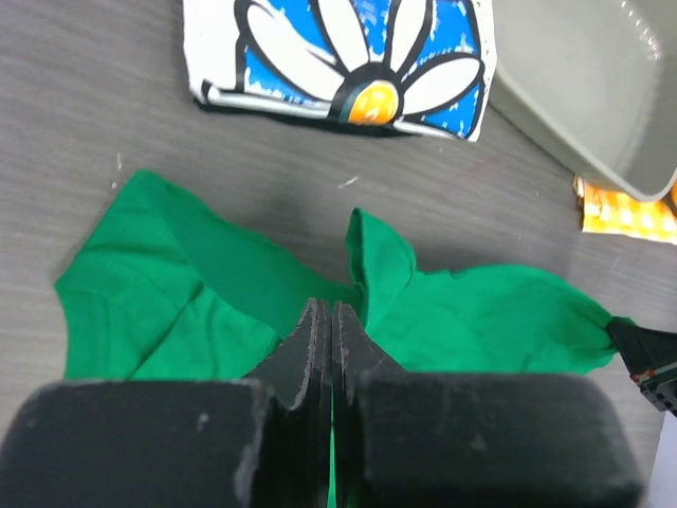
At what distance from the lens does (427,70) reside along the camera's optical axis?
310 mm

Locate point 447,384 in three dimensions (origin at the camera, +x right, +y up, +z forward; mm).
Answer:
(9, -10, 34)

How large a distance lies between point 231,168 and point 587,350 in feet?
1.466

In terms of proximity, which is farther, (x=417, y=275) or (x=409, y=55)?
(x=417, y=275)

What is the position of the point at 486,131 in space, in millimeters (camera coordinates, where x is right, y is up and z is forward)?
(159, 135, 448)

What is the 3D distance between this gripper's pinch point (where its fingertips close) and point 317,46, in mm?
196

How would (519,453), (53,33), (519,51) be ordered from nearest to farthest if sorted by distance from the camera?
1. (519,453)
2. (53,33)
3. (519,51)

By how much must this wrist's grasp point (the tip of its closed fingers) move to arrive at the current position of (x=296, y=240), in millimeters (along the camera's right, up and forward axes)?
(-34, 32, 214)

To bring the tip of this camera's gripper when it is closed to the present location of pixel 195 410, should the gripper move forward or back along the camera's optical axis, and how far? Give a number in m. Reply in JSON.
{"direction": "back", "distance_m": 0.117}

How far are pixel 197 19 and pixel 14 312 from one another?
22.6 centimetres

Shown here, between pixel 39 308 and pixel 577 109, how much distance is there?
0.583 m

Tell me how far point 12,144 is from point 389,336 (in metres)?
0.330

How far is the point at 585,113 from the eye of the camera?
0.508 meters

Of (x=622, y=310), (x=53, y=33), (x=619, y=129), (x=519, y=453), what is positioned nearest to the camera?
(x=519, y=453)

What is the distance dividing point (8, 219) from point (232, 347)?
0.564 ft

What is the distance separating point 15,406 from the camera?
28.3cm

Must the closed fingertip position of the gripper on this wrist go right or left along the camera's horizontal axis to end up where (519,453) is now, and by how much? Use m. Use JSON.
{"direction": "right", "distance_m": 0.017}

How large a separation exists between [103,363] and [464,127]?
0.334 m

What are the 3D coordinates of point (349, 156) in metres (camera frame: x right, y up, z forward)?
(0.009, 0.091, 0.378)

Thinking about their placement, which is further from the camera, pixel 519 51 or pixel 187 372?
pixel 519 51

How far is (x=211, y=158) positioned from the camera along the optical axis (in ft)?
1.064

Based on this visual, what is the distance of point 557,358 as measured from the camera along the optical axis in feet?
1.594

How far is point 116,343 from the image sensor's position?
0.960ft

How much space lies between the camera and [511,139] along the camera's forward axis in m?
0.466

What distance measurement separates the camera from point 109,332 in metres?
0.289

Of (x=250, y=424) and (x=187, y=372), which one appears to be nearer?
(x=250, y=424)

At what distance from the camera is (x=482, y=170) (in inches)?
17.77
